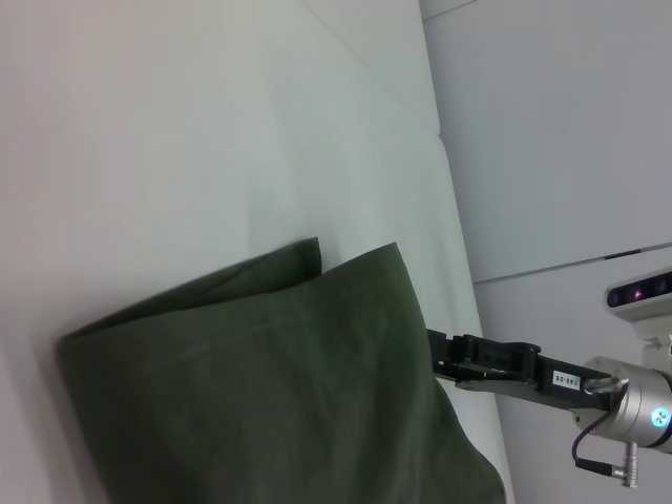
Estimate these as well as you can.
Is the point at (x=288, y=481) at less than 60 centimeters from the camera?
yep

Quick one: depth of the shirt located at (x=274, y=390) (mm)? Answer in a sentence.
Measured from the camera, the shirt located at (x=274, y=390) is 282 millimeters away.

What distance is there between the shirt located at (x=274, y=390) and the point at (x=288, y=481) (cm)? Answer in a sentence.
The distance of the shirt located at (x=274, y=390) from the point at (x=288, y=481) is about 3.8 centimeters.

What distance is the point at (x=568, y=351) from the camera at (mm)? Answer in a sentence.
In camera coordinates, the point at (x=568, y=351) has a depth of 778 millimeters.

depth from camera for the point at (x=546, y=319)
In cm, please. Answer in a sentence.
The distance between the lens and the point at (x=546, y=319) is 79.0 centimeters.

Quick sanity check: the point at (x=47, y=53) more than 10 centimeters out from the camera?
yep

